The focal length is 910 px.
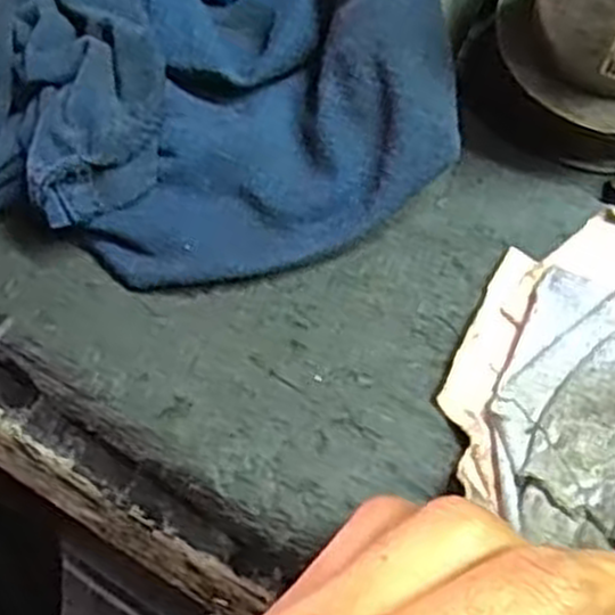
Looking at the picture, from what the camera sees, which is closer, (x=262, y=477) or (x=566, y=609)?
(x=566, y=609)

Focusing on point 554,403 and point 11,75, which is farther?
point 11,75

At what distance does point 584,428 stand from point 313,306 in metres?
0.077

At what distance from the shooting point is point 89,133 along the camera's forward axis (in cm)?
24.5

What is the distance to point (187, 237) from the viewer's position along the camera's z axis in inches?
9.81

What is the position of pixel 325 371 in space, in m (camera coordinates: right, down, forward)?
(0.004, 0.017, 0.243)

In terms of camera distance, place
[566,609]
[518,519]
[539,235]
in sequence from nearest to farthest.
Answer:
[566,609] → [518,519] → [539,235]

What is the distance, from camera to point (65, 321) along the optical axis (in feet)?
0.806

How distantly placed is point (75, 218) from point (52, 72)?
4.5cm

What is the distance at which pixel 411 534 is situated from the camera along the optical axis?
18.6cm

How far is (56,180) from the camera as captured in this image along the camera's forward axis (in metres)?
0.237

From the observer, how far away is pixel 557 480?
22.6 centimetres

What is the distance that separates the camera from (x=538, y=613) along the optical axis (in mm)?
167

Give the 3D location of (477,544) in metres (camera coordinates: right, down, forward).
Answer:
(0.034, 0.047, 0.184)

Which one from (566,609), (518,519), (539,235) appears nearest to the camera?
(566,609)

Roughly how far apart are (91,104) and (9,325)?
6.5 centimetres

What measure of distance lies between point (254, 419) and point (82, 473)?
59mm

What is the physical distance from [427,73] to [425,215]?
0.134 feet

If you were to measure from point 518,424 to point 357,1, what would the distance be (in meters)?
0.124

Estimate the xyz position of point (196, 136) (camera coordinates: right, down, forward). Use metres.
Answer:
(-0.032, -0.050, 0.263)

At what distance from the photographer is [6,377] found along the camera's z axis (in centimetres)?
26.6

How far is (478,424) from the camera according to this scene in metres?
0.235

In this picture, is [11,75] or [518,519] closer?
[518,519]
